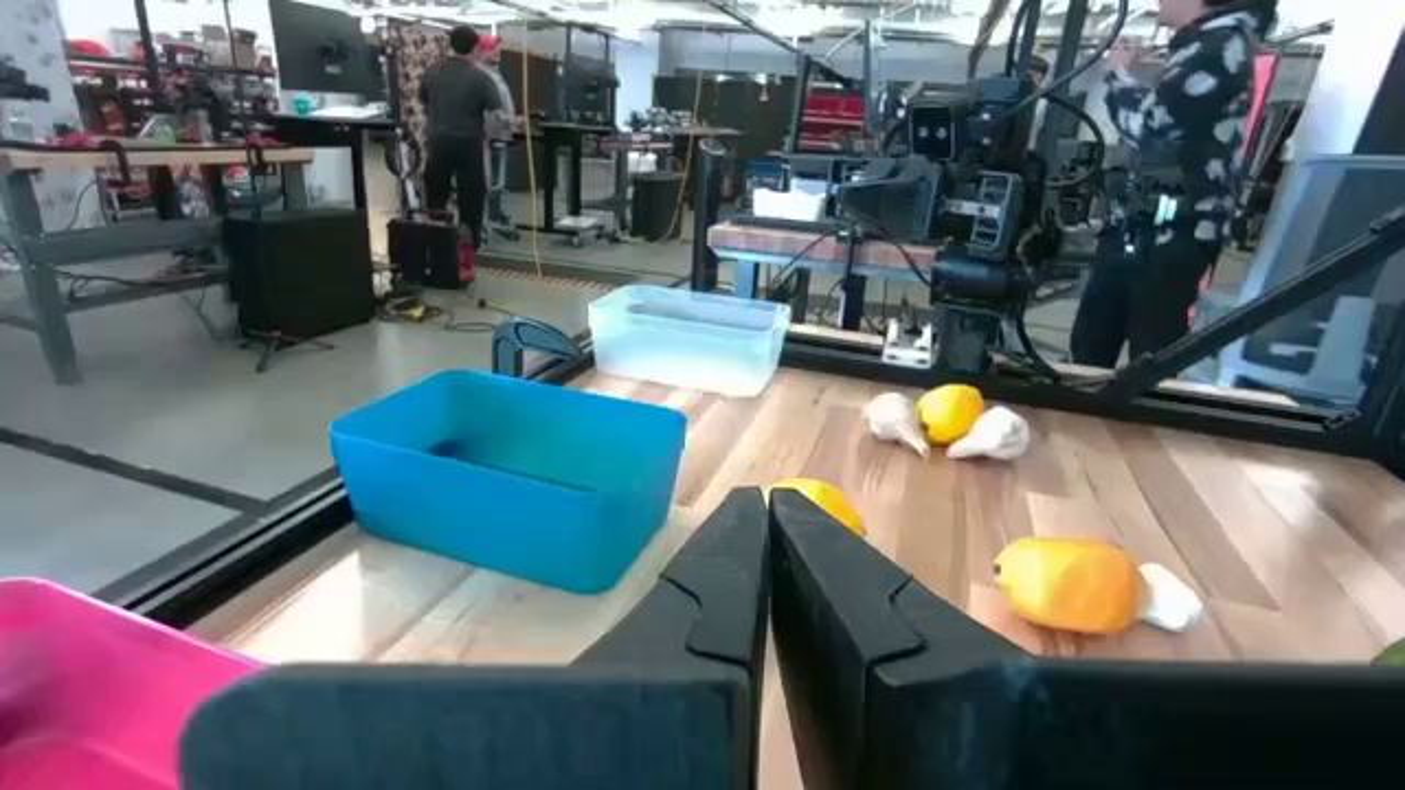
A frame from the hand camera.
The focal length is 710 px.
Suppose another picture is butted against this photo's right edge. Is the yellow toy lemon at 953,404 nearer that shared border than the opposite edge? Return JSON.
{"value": "yes"}
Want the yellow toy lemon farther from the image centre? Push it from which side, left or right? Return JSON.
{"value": "left"}
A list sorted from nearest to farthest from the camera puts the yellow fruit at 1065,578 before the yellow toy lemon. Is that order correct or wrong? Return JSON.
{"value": "correct"}
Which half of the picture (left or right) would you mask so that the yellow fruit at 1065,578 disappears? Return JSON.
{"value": "right"}
